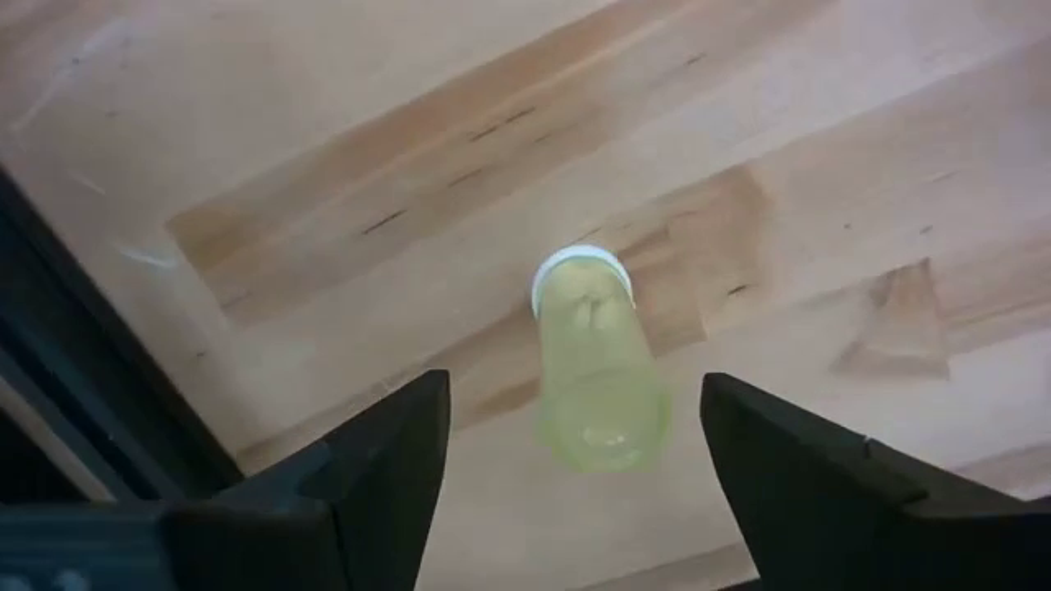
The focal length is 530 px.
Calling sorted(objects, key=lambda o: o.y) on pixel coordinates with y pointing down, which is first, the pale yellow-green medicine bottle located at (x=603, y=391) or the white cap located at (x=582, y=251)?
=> the white cap
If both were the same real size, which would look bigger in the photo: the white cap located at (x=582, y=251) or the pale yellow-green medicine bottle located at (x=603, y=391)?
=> the pale yellow-green medicine bottle
